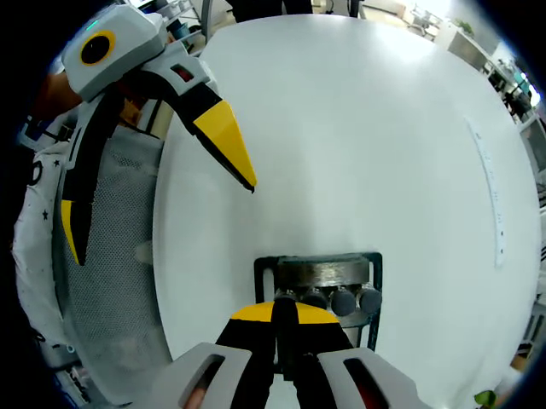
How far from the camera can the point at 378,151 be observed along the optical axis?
19.4 cm

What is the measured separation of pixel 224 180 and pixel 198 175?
0.042 m

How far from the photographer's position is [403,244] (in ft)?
0.575

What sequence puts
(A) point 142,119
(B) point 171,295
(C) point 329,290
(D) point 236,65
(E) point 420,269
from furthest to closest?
(A) point 142,119 → (D) point 236,65 → (B) point 171,295 → (E) point 420,269 → (C) point 329,290

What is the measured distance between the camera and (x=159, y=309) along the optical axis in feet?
0.694

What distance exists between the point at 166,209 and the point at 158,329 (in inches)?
7.93

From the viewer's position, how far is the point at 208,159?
218 millimetres

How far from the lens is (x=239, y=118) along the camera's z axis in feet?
0.733

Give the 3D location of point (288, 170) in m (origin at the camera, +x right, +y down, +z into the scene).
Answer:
(0.008, -0.052, 0.203)

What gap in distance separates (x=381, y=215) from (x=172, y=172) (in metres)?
0.282

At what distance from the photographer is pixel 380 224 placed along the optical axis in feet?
0.598

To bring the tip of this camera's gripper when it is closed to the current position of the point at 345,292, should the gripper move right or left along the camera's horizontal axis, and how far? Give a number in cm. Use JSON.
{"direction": "right", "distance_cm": 4.3}

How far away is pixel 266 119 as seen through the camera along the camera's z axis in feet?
0.714

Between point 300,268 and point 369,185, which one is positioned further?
point 369,185

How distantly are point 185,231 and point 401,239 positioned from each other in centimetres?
26.4

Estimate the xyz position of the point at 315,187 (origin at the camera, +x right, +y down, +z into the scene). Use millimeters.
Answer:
(37, -31, 197)

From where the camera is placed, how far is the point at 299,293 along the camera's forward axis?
0.453 ft

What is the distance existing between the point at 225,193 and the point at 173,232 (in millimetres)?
91

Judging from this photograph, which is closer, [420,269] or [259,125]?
[420,269]

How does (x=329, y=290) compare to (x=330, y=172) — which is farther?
(x=330, y=172)

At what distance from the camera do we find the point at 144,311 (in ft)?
0.639

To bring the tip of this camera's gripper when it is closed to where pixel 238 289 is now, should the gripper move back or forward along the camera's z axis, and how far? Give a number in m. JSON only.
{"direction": "forward", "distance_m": 0.065}

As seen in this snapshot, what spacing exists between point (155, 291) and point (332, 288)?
25.9 cm

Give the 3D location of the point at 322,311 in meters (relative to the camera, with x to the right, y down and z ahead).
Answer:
(0.022, 0.053, 0.090)

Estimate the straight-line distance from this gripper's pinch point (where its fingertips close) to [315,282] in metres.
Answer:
0.028

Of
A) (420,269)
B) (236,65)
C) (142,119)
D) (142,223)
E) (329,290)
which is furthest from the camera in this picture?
(142,119)

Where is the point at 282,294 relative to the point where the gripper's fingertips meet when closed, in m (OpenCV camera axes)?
(-0.003, -0.001, 0.007)
